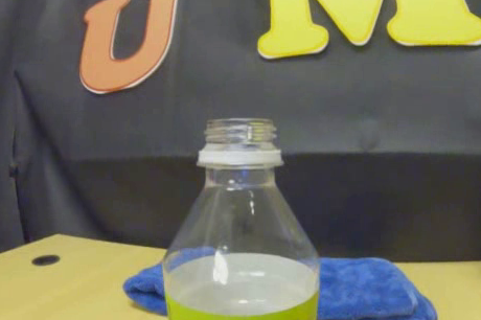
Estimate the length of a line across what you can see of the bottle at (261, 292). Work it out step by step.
Physical size ≈ 5.2 cm
Endpoints: (165, 292), (317, 292)
Apparent size = 317 - 165 = 152 px
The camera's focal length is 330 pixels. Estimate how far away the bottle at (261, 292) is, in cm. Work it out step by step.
Depth = focal length * physical size / apparent size = 330 * 5.2 / 152 = 11.3 cm
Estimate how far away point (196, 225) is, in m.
0.115
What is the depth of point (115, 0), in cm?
62.8
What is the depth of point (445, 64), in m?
0.369
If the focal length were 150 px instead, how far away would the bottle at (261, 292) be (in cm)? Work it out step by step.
Depth = focal length * physical size / apparent size = 150 * 5.2 / 152 = 5.1 cm
